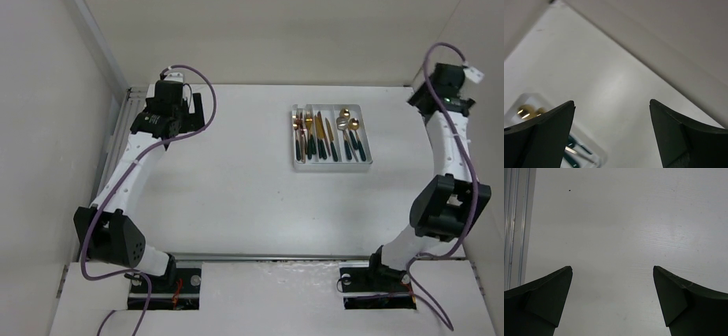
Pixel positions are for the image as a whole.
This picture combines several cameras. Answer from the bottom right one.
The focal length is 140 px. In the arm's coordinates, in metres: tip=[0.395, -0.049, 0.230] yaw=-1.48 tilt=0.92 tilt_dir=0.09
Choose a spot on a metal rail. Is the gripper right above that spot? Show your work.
Metal rail: at (514, 227)
Going straight down, the gripper lands at: (615, 263)
Offset right in the picture ≈ -0.279 m
Offset up in the picture ≈ 0.099 m
Picture right, in the arm's axes = (cos(yaw), sin(yaw)) = (cos(-1.48), sin(-1.48)) = (0.091, -0.996)
Picture up, in the arm's axes = (-sin(yaw), cos(yaw)) = (0.996, 0.091)
Move = offset right * picture right + offset up * picture up = -0.279 * (0.091, -0.996) + 0.099 * (0.996, 0.091) = (0.073, 0.287) m
Goal = tip + move = (0.395, -0.049) + (0.073, 0.287) = (0.468, 0.238) m
Distance to move = sqrt(0.073^2 + 0.287^2) = 0.296 m
Lined up (within 0.02 m)? 0.296 >= 0.02, so no
